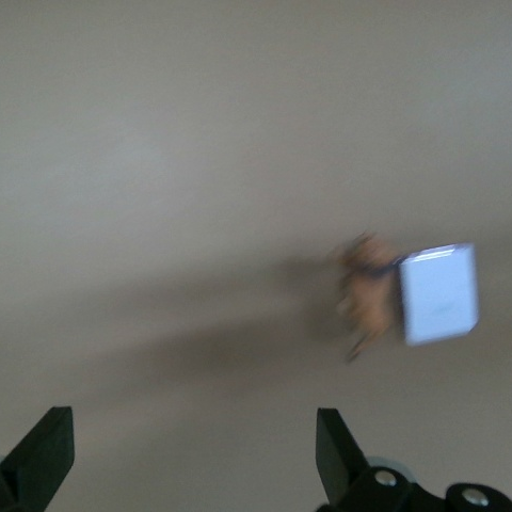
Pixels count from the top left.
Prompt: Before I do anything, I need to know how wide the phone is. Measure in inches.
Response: roughly 3.1 inches

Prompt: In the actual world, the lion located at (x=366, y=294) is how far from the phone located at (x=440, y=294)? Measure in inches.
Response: About 3.5 inches apart.

